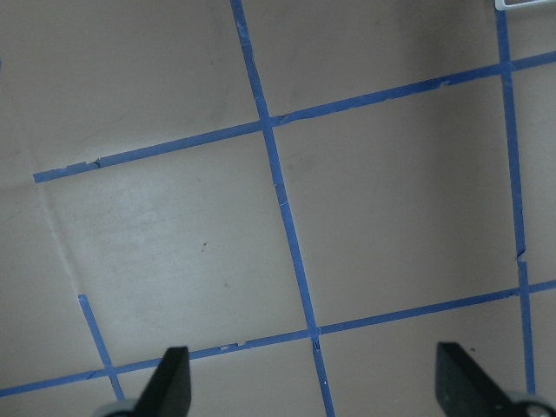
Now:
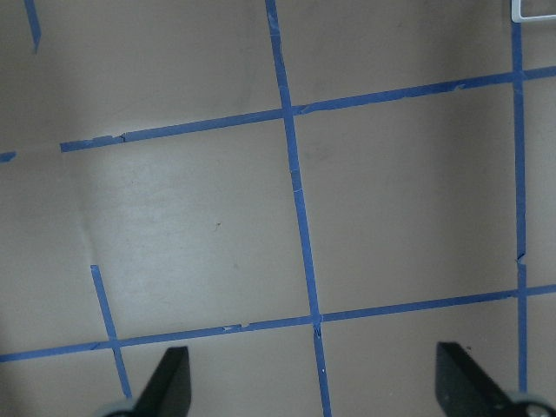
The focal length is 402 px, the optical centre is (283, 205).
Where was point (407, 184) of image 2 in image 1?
[397, 189]
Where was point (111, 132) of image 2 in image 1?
[85, 158]
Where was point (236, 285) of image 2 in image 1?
[229, 304]
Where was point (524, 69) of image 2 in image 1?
[512, 59]
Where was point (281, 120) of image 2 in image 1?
[260, 132]
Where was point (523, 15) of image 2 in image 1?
[507, 2]
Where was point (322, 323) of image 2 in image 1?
[320, 336]
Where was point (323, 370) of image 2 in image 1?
[325, 382]
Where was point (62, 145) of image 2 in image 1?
[35, 176]
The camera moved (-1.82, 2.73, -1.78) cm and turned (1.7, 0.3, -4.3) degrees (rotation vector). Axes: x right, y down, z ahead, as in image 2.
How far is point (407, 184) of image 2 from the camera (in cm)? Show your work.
Match in image 1: (397, 189)
Lens distortion: small
With the camera's turn undone = (397, 189) rotated by (-1.7, -0.3, 4.3) degrees = (395, 209)
Shift in y = 209 − 184 = 25 px
Pixels from centre = 209 − 205 = 4 px
Depth = (focal length × move down − pixels from centre × move ahead) / shift = (402 × 2.73 − 4 × (-1.78)) / 25 = (1097.46 − (-7.12)) / 25 = 1104.58 / 25 = 44.2 cm
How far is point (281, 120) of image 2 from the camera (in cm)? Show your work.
Match in image 1: (260, 132)
Lens distortion: small
With the camera's turn undone = (260, 132) rotated by (-1.7, -0.3, 4.3) degrees = (263, 143)
Shift in y = 143 − 120 = 23 px
Pixels from centre = 143 − 205 = -62 px
Depth = (focal length × move down − pixels from centre × move ahead) / shift = (402 × 2.73 − (-62) × (-1.78)) / 23 = (1097.46 − 110.36) / 23 = 987.1 / 23 = 42.9 cm
